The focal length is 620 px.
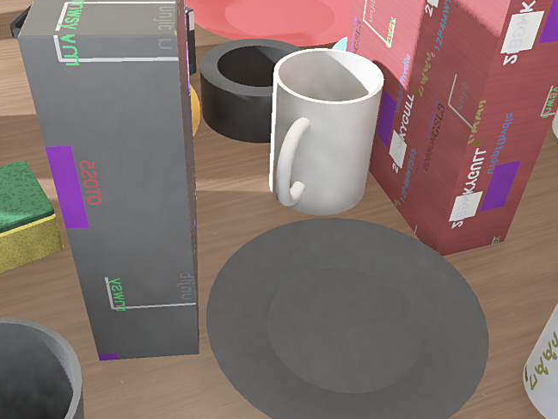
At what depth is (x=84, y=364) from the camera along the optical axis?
1.229ft

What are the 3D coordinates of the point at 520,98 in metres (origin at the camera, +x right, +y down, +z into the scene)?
(0.146, -0.067, 0.375)

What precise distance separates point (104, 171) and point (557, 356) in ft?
0.83

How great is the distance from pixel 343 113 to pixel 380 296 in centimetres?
12.7

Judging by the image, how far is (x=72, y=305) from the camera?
408mm

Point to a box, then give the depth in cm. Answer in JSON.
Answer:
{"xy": [121, 161], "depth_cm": 28.0}

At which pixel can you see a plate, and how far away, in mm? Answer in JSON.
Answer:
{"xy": [346, 327], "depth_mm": 399}

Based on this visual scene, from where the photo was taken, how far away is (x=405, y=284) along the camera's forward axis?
0.42m

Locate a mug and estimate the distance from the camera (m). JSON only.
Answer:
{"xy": [322, 129], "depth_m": 0.431}

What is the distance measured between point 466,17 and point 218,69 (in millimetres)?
267

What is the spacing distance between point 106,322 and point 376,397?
0.529 feet

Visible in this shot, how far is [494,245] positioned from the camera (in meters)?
0.47

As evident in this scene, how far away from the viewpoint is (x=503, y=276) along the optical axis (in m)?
0.44

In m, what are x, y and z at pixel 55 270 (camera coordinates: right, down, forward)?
(-0.155, 0.042, 0.430)

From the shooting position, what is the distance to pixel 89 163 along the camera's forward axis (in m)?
0.28

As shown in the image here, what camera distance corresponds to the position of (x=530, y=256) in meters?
0.46

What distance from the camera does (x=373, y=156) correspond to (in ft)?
1.69
